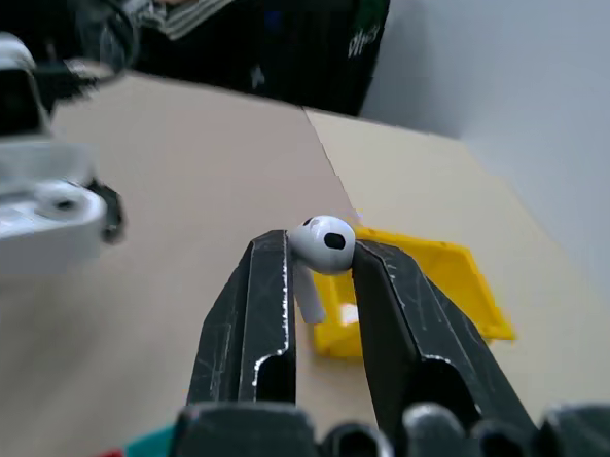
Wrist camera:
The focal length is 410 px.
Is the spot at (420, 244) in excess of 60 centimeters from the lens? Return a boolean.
false

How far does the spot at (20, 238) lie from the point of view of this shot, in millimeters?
around 135 millimeters

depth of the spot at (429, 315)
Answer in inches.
around 2.6 inches

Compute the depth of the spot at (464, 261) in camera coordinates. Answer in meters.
around 0.413 meters

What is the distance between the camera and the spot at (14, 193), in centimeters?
around 13.8 centimeters

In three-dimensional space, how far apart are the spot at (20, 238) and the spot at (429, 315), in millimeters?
around 137 millimeters

